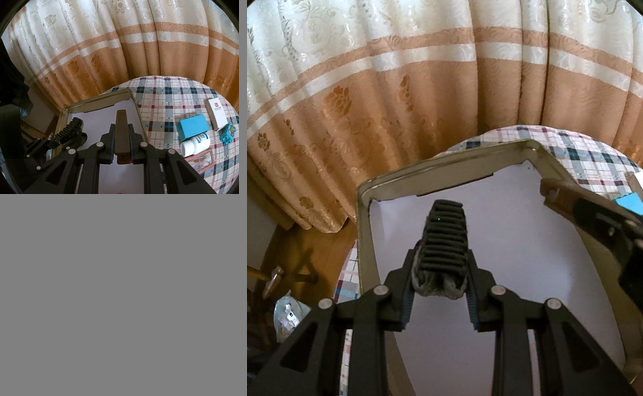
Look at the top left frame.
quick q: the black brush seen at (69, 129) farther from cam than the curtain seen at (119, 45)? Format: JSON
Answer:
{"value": false}
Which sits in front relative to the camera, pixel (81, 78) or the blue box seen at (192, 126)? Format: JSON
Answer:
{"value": "blue box seen at (192, 126)"}
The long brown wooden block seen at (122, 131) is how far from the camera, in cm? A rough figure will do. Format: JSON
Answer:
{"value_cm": 10}
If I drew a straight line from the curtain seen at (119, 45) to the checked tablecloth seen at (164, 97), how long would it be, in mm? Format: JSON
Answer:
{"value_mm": 235}
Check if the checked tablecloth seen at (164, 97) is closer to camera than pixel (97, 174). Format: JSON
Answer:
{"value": false}
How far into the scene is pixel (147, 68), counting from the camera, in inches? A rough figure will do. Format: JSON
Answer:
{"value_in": 13}
